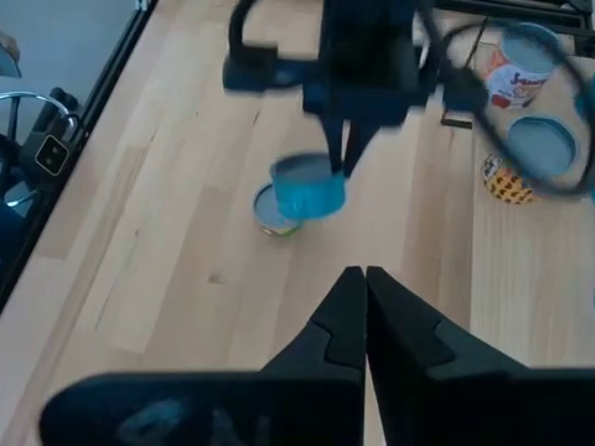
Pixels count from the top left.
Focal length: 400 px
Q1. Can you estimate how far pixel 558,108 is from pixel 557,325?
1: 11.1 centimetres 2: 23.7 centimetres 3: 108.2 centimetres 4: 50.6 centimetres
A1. 2: 23.7 centimetres

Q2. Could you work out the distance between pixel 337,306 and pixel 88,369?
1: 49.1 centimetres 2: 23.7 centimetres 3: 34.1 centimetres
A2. 1: 49.1 centimetres

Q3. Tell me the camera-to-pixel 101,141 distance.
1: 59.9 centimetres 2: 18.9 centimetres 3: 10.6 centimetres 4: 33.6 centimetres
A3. 1: 59.9 centimetres

